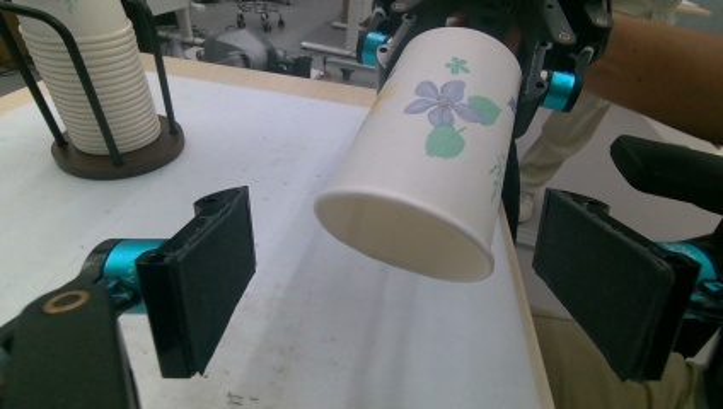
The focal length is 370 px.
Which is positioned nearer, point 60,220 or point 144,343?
point 144,343

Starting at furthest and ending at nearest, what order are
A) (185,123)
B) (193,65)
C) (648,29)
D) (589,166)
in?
(589,166) > (193,65) > (185,123) > (648,29)

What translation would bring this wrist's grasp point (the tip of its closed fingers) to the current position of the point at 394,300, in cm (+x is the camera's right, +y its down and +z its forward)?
(1.2, 5.7, 13.4)

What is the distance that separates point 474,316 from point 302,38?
3.014 meters

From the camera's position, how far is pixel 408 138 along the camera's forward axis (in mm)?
113

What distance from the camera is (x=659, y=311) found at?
0.065 m

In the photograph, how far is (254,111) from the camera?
17.40 inches

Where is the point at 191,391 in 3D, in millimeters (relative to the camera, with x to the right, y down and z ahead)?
(-87, 96, 189)

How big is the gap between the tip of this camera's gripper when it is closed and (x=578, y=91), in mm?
99

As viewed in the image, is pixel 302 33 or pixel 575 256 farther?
pixel 302 33

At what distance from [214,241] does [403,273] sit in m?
0.201

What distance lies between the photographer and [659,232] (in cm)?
123.1

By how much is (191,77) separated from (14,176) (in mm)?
262

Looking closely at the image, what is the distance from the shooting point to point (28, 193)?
0.951 feet

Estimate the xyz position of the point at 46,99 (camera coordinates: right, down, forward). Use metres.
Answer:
(-0.352, -0.117, 0.410)

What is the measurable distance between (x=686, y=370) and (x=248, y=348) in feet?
1.193

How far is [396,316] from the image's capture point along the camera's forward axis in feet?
0.782

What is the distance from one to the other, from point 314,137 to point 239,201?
32.3 centimetres

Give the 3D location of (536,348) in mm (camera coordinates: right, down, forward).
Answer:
(110, 91, 231)

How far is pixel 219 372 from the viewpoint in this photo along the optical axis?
0.650ft

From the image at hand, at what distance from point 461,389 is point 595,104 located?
1.034 m

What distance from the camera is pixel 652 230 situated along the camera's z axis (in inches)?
48.50

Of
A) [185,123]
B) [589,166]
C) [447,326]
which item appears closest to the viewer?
[447,326]

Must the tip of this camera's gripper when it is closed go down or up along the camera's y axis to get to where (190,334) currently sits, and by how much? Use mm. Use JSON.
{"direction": "down", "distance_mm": 18}

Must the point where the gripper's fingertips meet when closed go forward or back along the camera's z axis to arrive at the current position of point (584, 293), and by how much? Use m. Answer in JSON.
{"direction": "back", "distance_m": 0.031}

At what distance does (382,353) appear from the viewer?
21.7cm

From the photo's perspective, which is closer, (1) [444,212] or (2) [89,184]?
(1) [444,212]
